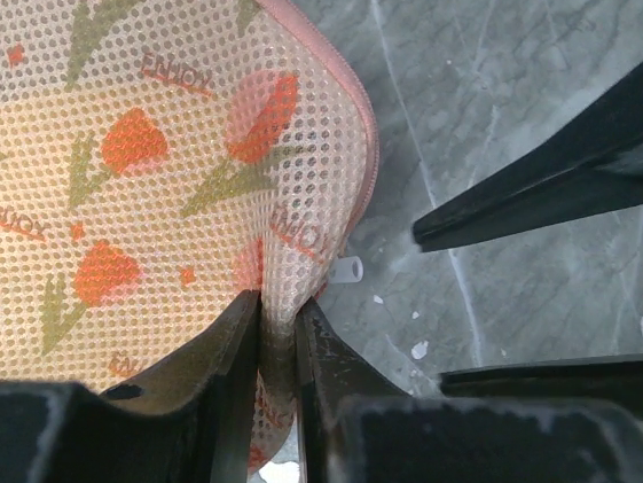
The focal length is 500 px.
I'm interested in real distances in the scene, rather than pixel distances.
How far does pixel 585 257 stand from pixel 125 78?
0.200m

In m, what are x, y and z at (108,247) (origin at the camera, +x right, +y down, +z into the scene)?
(-0.067, 0.002, 0.152)

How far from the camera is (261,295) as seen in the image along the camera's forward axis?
5.30 inches

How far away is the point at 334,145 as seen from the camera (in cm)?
12.9

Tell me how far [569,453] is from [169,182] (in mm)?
136

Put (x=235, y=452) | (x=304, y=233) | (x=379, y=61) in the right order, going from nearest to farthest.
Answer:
(x=235, y=452) < (x=304, y=233) < (x=379, y=61)

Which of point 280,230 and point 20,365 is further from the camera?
point 20,365

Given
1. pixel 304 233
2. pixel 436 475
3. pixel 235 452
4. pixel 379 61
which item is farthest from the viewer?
pixel 379 61

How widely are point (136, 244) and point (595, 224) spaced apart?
0.193 m

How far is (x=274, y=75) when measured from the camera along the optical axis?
132 millimetres

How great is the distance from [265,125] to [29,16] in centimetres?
8.0

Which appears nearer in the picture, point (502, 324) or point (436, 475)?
point (436, 475)

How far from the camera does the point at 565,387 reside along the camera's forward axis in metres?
0.095

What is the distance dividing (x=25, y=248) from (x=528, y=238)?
0.644 ft

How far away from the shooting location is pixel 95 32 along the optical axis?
14.2 cm

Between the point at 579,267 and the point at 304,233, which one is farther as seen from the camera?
the point at 579,267

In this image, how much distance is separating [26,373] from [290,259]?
3.78 inches

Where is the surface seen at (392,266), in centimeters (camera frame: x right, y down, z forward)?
(3.0, 1.1, 21.2)

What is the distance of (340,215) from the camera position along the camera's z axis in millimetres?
128

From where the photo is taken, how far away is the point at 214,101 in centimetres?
14.3

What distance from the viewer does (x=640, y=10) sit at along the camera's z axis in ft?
0.738

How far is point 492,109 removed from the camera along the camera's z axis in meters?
0.217

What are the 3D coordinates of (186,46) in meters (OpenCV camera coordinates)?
(-0.039, -0.056, 0.141)
